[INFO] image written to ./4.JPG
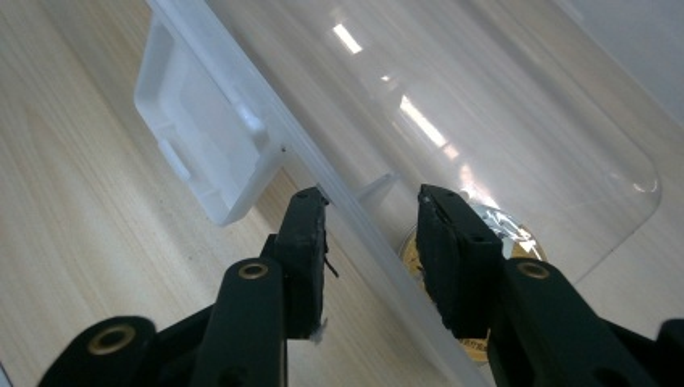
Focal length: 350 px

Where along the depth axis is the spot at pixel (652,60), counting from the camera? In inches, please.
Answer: Around 8.8 inches.
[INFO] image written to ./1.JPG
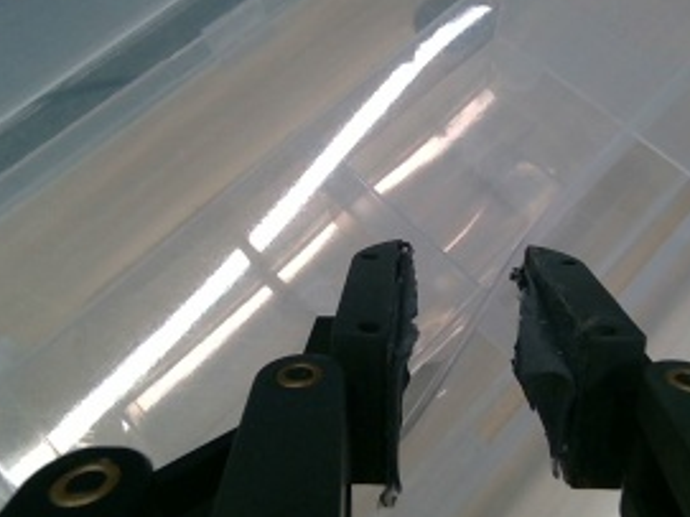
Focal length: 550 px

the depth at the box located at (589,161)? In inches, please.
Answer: I'd estimate 11.1 inches.
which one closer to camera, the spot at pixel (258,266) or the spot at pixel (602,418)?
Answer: The spot at pixel (602,418) is the nearer one.
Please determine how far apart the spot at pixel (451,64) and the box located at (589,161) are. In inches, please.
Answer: Close to 3.8 inches.
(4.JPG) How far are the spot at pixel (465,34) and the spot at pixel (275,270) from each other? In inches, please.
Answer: 8.3 inches or so.
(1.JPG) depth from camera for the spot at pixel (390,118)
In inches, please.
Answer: Estimated at 12.1 inches.
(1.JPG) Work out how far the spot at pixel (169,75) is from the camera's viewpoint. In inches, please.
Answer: About 13.0 inches from the camera.
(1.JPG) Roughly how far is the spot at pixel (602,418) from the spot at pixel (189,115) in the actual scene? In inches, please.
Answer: Around 11.5 inches, point to point.
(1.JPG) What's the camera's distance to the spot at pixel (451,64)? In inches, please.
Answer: About 12.4 inches.
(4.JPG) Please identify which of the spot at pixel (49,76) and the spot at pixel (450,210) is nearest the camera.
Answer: The spot at pixel (450,210), I think.
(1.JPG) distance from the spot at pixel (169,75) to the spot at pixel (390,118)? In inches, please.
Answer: Close to 5.1 inches.
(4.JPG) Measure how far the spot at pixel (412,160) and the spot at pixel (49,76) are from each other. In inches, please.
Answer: Roughly 8.5 inches in a straight line.
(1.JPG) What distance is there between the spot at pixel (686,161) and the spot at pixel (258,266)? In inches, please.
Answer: They're about 9.2 inches apart.
